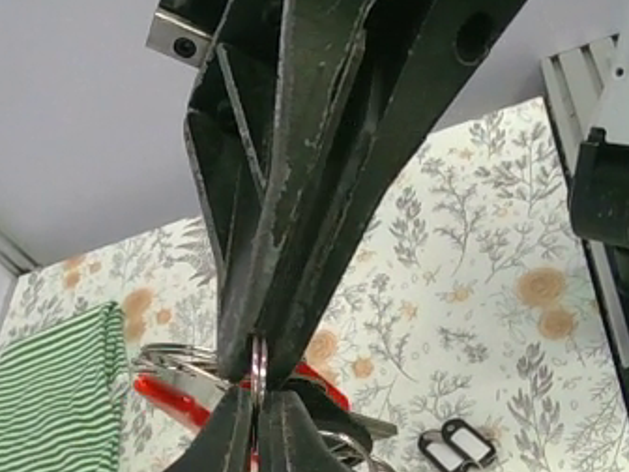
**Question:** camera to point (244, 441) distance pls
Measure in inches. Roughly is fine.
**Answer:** Depth: 4in.

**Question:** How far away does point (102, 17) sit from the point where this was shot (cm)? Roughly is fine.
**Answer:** The depth is 77cm.

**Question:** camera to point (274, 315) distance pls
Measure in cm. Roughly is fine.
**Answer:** Roughly 15cm.

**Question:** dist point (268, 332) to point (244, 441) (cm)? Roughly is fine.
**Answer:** Around 4cm, point to point.

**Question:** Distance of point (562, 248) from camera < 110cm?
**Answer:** Yep

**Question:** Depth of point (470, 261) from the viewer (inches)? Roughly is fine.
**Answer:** Approximately 26in.

